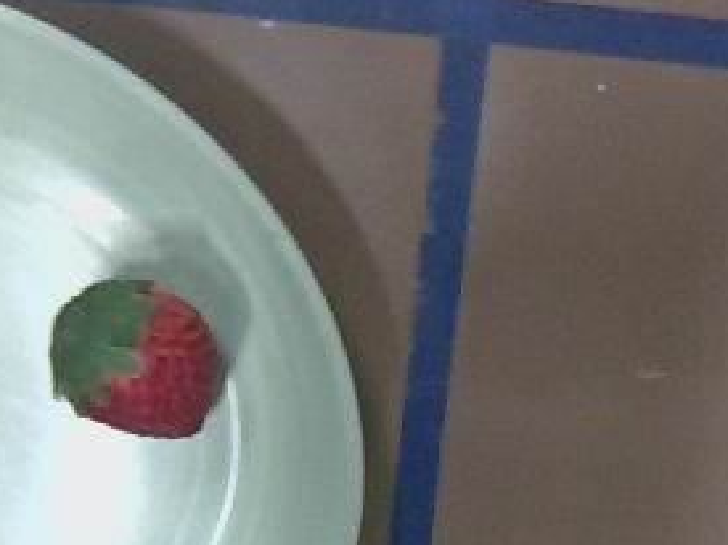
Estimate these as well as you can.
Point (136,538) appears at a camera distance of 29 cm.
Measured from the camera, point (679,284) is 27 cm away.
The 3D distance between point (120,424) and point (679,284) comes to 12 cm.
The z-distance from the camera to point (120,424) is 26 cm.
